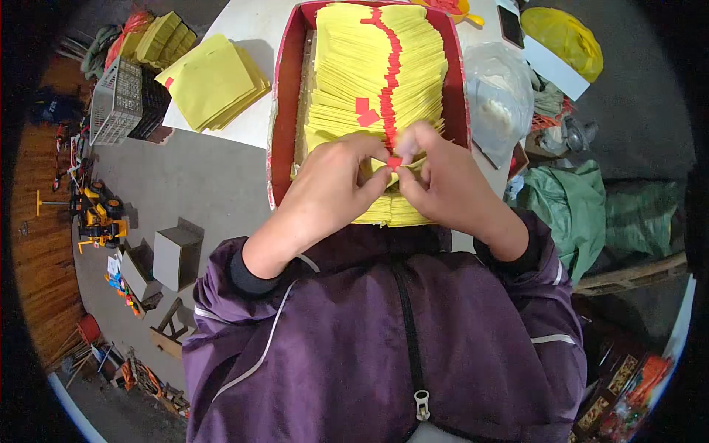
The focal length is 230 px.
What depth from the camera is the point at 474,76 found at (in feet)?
1.201

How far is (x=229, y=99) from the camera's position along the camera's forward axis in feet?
0.962

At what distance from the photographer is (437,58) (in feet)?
0.803

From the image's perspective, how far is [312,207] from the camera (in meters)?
0.187

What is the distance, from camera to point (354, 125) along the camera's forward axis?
0.257 meters

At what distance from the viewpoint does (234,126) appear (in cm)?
36.9

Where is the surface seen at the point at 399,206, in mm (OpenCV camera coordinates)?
(49, -16, 268)

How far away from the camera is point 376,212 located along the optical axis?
0.269 meters

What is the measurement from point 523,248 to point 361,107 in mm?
256

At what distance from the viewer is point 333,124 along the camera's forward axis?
0.839 ft

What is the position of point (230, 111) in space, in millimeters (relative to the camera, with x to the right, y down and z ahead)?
(-229, -195, 323)

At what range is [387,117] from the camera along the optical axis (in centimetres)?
25.8

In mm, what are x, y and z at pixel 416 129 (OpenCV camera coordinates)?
(55, -85, 197)

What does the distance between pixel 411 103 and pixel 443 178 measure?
123 mm
